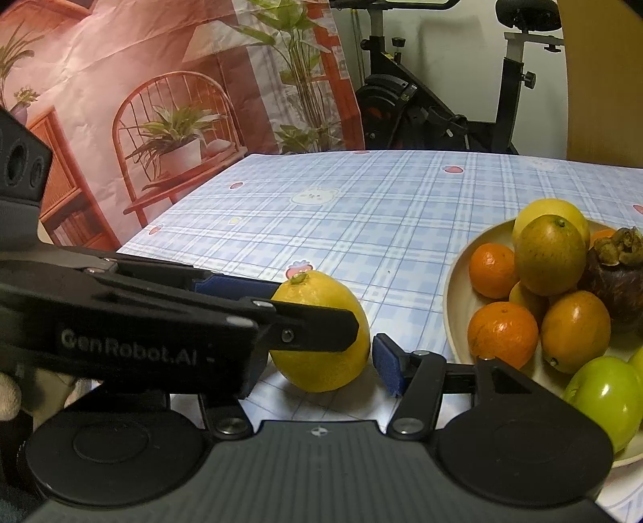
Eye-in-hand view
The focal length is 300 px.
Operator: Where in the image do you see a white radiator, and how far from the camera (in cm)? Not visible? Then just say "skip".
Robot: skip
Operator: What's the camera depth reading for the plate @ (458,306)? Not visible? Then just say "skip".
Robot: 16.7 cm.
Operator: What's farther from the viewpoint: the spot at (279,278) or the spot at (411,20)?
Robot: The spot at (411,20).
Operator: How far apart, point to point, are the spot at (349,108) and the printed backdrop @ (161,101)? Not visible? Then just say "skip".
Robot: 71.8 cm.
